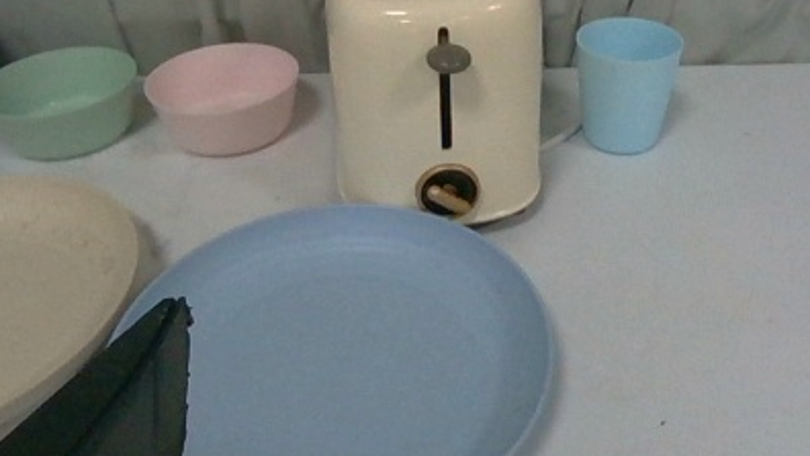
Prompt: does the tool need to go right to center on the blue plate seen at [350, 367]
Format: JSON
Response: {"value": false}

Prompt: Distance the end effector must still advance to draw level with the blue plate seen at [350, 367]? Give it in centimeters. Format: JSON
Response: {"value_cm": 22.8}

